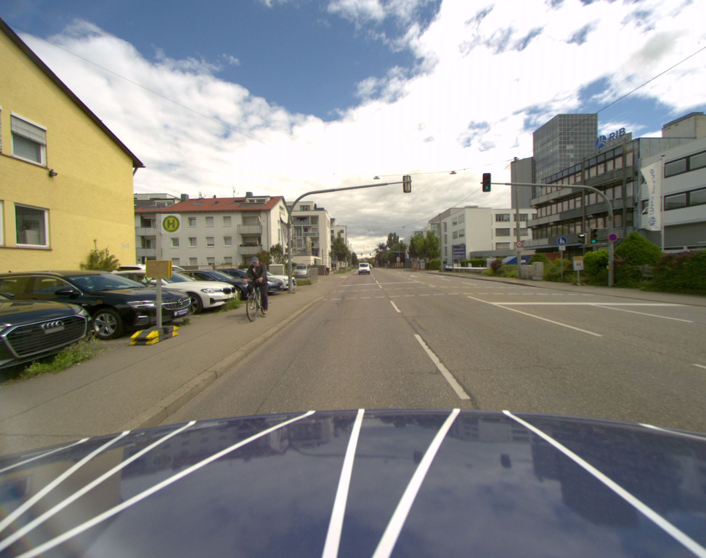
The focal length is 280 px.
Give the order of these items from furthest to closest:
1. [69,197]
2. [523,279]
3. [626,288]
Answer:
1. [523,279]
2. [626,288]
3. [69,197]

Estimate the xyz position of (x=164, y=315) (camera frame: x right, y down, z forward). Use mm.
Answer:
(-4199, 813, 6462)

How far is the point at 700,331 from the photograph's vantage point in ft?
20.8

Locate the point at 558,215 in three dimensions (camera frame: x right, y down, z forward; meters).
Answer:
(32.21, -9.96, 42.60)

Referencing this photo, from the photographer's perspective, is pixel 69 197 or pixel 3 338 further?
pixel 69 197

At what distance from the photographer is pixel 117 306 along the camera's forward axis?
5986mm

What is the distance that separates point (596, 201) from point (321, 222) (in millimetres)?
54042

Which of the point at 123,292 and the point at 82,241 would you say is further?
the point at 82,241

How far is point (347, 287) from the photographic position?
21.6 metres

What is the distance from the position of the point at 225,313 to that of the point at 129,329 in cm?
328

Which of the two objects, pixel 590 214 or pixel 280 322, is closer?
pixel 280 322

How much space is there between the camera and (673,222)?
28501mm

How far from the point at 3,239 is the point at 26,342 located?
10.9 meters

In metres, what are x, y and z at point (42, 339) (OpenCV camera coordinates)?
(-4.26, 0.82, 4.06)

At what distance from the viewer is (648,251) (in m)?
13.8

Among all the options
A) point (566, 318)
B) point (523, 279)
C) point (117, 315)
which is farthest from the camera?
point (523, 279)

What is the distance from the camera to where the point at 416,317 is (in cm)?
898

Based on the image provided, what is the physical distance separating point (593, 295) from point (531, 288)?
469 cm

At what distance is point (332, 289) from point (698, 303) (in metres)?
17.3

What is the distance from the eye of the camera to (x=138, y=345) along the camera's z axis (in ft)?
17.5

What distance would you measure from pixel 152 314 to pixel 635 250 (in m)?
20.8

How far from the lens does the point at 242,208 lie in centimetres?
3766

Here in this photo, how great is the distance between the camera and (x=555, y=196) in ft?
141
